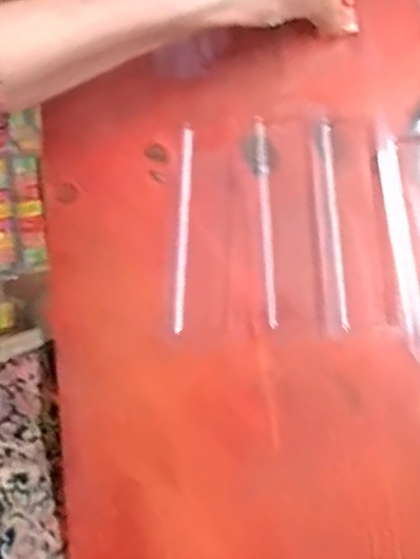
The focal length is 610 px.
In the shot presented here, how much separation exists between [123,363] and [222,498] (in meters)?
0.089

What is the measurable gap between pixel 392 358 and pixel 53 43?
23.5 cm

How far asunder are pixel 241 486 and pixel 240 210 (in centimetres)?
15.0

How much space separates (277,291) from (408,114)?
13.3cm

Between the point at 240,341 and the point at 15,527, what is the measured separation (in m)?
0.160

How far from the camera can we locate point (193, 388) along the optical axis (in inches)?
13.77

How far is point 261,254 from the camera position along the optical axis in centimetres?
35.4

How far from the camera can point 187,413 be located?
13.75 inches

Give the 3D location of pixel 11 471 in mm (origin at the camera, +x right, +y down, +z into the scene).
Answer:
(-114, 109, 391)

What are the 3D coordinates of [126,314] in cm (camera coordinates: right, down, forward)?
(-4.6, 1.8, 35.4)

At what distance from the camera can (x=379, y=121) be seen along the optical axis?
351mm

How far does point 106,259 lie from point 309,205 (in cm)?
12.1

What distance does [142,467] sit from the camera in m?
0.350

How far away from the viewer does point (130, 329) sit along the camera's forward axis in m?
0.353

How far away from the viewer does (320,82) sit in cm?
35.4

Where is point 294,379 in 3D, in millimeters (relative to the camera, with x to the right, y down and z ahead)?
(48, 54, 347)

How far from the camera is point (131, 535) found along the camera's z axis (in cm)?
35.0

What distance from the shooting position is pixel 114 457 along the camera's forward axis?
1.156 feet
